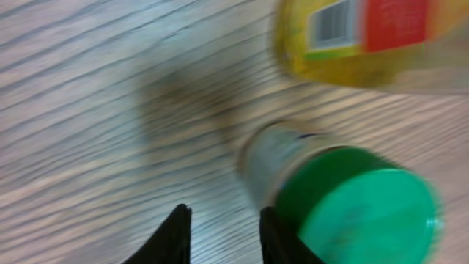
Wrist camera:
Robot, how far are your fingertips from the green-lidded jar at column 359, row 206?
4.9 cm
